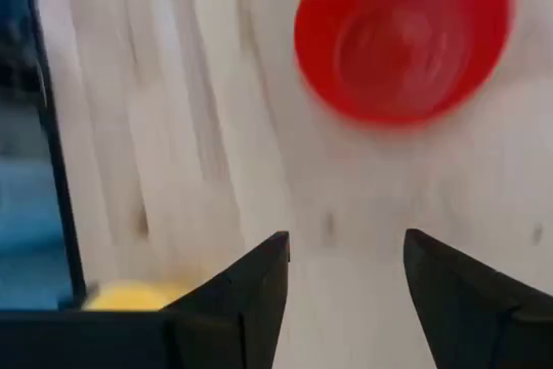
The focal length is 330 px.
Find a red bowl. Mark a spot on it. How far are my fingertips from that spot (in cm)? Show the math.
Where the fingertips would meet: pixel (343, 244), depth ≈ 10.9 cm
Red bowl: pixel (397, 56), depth ≈ 22.6 cm
Ahead = object depth − fingertip depth = 22.6 − 10.9 = 11.7 cm
Right of the fingertips ≈ 4.8 cm
Down from the fingertips ≈ -10.7 cm
Total distance = √(ahead² + right² + down²) = √(11.7² + 4.8² + (-10.7)²) = 16.6 cm
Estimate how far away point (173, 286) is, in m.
0.288
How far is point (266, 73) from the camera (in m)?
0.259
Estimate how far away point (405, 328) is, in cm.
22.5
